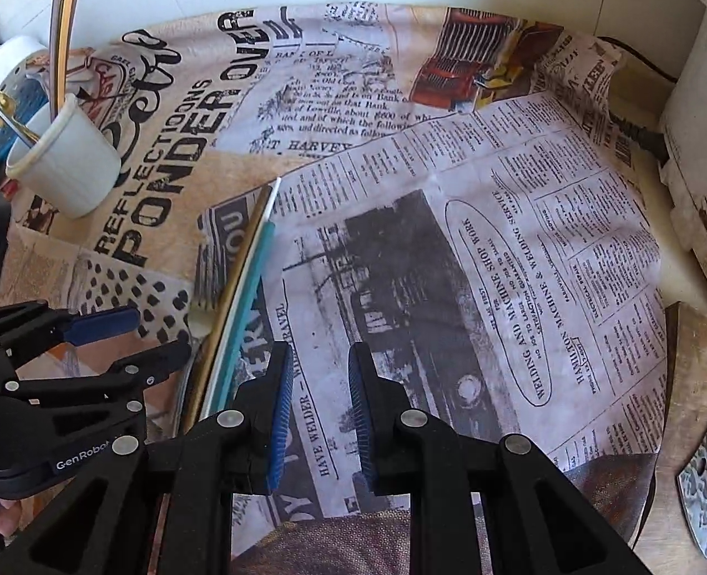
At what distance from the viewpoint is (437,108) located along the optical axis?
23.5 cm

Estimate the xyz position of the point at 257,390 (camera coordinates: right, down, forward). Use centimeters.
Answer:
(-2.7, 3.0, 9.2)

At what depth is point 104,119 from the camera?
11.69 inches

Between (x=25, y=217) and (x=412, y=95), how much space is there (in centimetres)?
44.6

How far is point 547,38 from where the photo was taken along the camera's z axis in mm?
210

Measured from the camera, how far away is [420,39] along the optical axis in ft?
0.831

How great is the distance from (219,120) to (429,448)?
0.964 ft

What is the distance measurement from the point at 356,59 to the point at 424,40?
69mm

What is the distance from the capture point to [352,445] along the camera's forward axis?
16.2 cm

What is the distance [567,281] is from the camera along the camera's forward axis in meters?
0.179

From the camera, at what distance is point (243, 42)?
0.942ft

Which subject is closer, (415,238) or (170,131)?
(415,238)

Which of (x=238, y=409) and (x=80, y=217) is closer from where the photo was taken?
(x=238, y=409)

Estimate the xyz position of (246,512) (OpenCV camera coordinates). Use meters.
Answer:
(-0.055, 0.125, 0.152)

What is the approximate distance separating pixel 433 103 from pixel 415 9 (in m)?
0.094

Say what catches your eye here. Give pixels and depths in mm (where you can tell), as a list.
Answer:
- sticks [242,292]: 190 mm
- cup [67,160]: 190 mm
- wooden board [685,393]

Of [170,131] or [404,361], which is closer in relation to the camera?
[404,361]

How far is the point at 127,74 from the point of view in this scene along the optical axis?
32.2 centimetres
